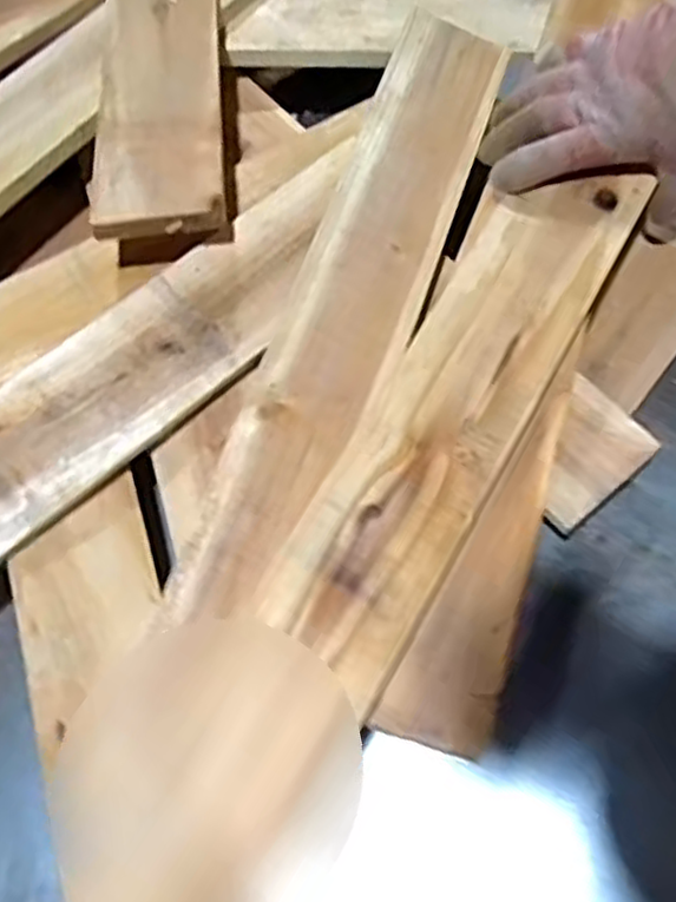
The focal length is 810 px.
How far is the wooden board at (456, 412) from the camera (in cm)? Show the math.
Opposite edges: (645, 173), (349, 700)
True size ≈ 34.8 cm
Size in pixels = √((645 - 349)² + (700 - 173)²) = 604 px
Distance from the camera = focal length · true size / size in pixels = 810 · 34.8 / 604 = 46.7 cm
